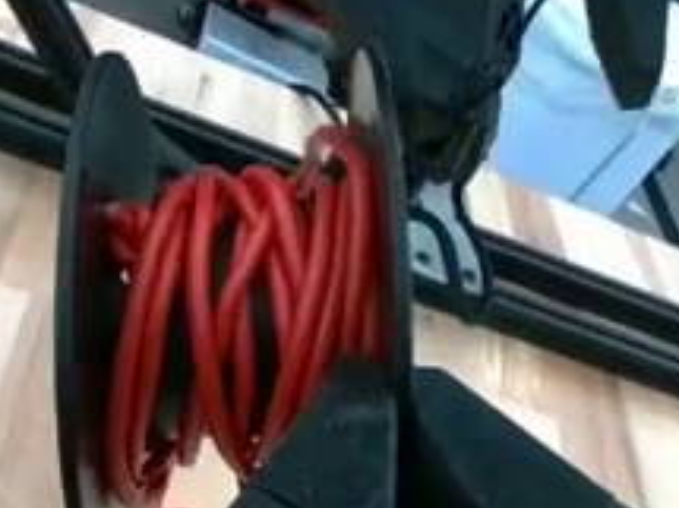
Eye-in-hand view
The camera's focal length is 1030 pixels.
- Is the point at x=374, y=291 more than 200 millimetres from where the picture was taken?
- Nope
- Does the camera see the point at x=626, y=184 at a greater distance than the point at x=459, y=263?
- Yep
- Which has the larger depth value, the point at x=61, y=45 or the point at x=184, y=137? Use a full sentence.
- As for the point at x=61, y=45 and the point at x=184, y=137, the farther away is the point at x=184, y=137.
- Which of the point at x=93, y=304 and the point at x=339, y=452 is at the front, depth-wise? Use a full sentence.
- Between the point at x=93, y=304 and the point at x=339, y=452, the lens is nearest to the point at x=339, y=452.
